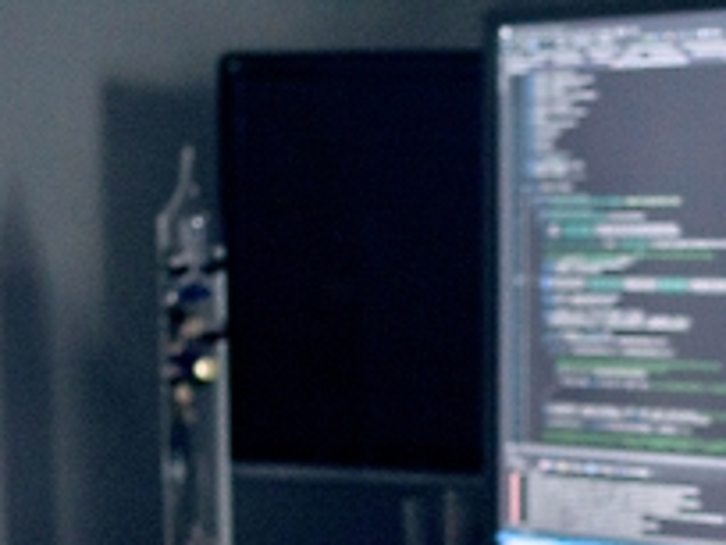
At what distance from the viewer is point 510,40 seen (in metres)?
1.85

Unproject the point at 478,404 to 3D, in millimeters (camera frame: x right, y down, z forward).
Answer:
(107, 121, 2072)

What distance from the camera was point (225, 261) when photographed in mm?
2102

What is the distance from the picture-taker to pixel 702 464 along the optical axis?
172cm

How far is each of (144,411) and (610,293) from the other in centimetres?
62

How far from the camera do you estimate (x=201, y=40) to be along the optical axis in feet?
7.46

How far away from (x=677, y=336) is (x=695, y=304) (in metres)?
0.03

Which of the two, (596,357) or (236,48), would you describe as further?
(236,48)

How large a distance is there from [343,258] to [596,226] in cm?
38

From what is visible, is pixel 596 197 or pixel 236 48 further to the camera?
pixel 236 48

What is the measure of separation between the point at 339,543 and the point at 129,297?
344mm

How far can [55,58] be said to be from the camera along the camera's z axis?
218cm

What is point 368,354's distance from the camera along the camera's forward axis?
6.90 feet

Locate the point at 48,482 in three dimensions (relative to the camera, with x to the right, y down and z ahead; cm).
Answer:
(-29, 20, 218)

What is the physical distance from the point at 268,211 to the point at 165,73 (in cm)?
22

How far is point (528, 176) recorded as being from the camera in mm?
1837

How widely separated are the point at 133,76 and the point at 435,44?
0.37m

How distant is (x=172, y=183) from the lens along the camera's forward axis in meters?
2.25

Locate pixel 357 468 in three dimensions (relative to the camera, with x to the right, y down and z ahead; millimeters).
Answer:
(-4, 182, 2105)

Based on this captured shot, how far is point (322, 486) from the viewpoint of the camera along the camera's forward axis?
2326 millimetres
